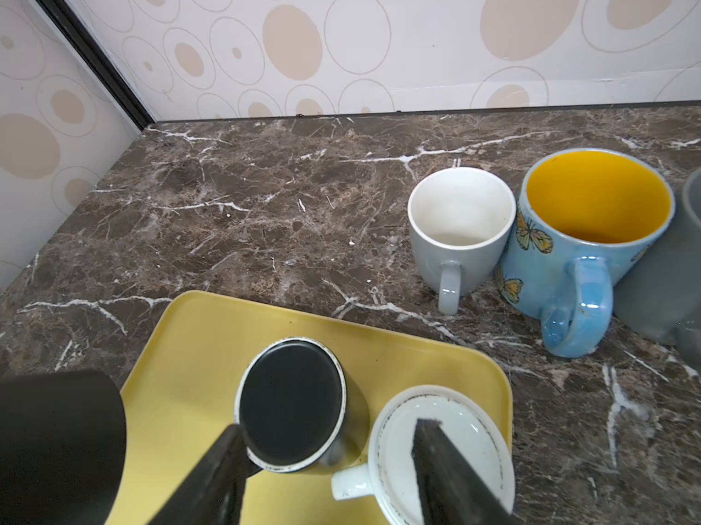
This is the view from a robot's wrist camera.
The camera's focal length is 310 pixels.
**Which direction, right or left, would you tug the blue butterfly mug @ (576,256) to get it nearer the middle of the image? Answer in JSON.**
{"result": "left"}

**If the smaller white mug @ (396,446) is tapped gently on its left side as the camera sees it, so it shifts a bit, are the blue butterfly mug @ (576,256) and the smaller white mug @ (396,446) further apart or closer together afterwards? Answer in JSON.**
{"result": "closer together"}

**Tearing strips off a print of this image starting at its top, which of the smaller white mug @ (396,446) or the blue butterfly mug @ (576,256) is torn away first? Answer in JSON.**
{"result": "the blue butterfly mug"}

